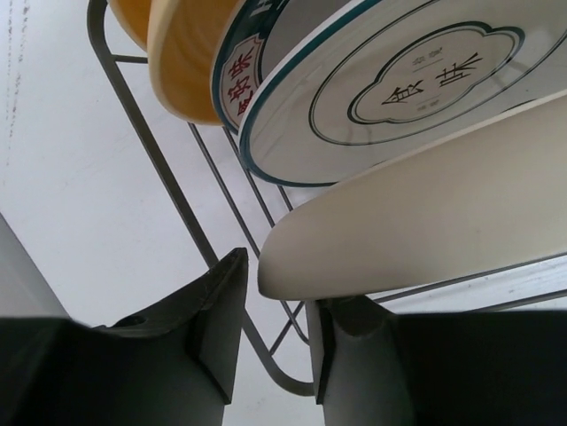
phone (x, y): Not in view
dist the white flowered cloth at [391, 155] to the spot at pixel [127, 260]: No white flowered cloth in view
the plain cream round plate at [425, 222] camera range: 8.1 cm
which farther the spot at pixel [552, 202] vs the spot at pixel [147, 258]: The spot at pixel [147, 258]
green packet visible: No
